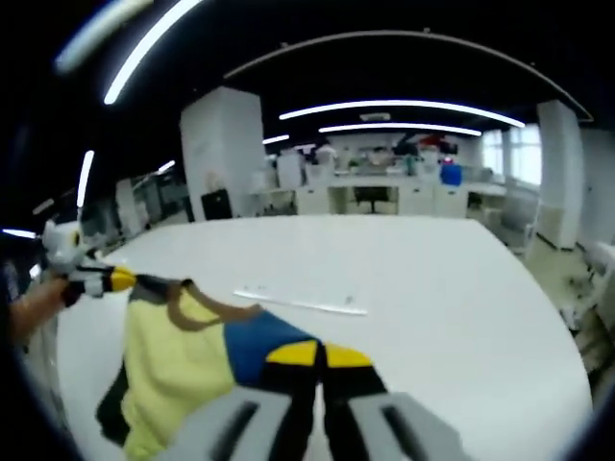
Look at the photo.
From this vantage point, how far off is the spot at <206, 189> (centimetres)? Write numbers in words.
two hundred fifty-five centimetres
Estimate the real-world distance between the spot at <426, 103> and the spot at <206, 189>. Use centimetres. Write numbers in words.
four hundred ninety centimetres
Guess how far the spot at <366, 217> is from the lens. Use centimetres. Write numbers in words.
eighty-four centimetres
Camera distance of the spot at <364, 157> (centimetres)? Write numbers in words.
five hundred two centimetres
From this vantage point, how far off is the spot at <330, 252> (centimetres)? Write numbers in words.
fifty-seven centimetres
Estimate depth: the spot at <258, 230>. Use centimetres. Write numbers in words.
eighty-four centimetres
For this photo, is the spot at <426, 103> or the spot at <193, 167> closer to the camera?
the spot at <193, 167>
